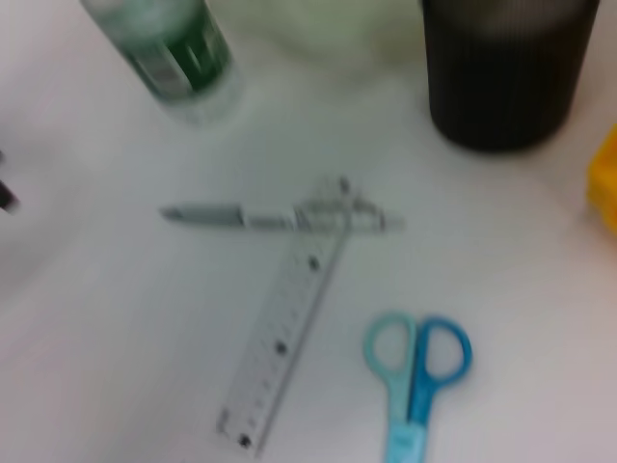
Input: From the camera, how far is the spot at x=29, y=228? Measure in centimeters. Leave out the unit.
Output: 38.9
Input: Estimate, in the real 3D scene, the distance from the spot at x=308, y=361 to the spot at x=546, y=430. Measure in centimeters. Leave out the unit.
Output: 11.8
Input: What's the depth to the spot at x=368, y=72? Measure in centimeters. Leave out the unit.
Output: 38.7
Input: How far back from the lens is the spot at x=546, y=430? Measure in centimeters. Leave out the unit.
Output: 27.2
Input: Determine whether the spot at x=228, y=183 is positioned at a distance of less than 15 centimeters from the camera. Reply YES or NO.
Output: NO
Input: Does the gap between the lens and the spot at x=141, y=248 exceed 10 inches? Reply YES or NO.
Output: YES
